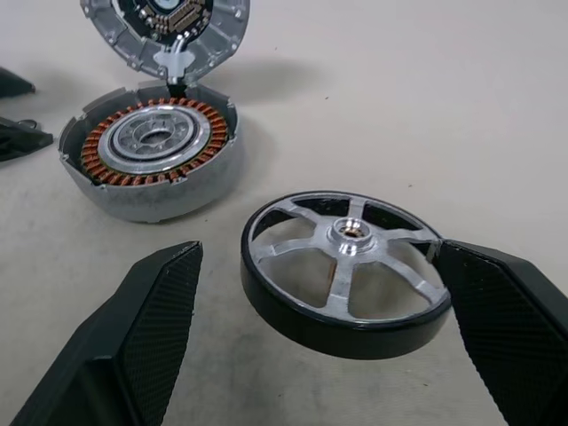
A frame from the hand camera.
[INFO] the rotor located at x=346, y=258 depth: 13 cm
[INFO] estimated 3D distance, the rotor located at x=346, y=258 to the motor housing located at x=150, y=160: 11 cm
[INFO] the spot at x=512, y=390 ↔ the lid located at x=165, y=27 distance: 22 cm
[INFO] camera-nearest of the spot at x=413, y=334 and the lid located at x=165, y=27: the spot at x=413, y=334
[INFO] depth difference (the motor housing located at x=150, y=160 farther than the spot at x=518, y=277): 11 cm
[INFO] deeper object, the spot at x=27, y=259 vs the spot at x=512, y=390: the spot at x=27, y=259
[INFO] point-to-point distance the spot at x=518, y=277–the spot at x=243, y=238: 9 cm
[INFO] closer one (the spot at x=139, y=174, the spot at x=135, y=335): the spot at x=135, y=335
